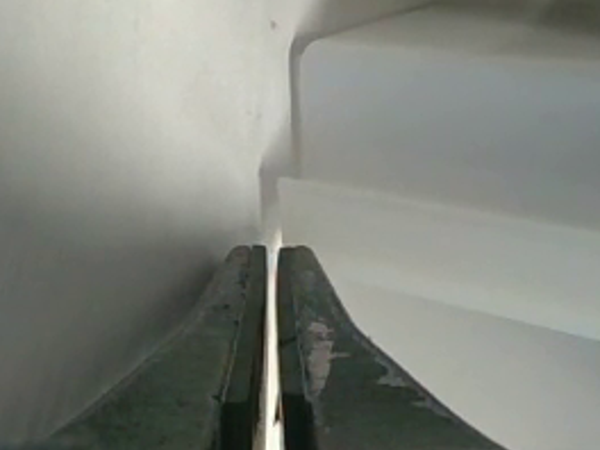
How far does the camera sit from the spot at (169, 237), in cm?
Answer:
13.9 cm
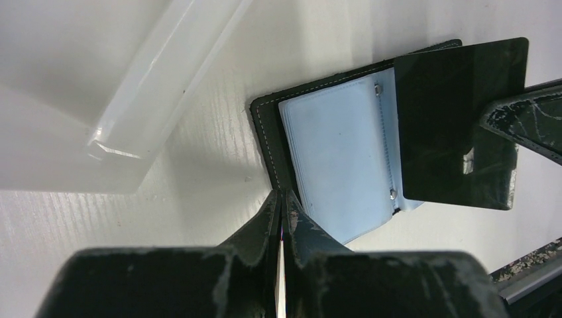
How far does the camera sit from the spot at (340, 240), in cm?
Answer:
18.0 cm
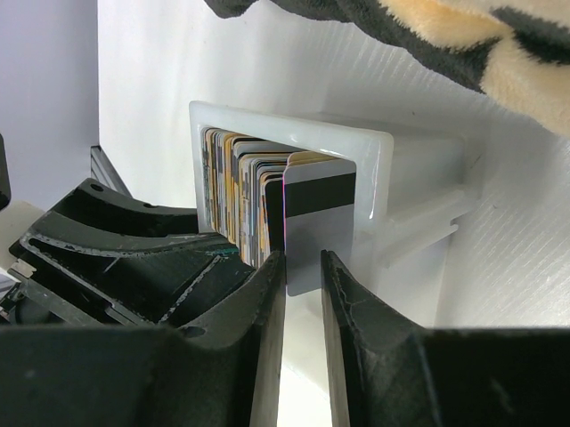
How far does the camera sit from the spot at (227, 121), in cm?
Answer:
18.2 cm
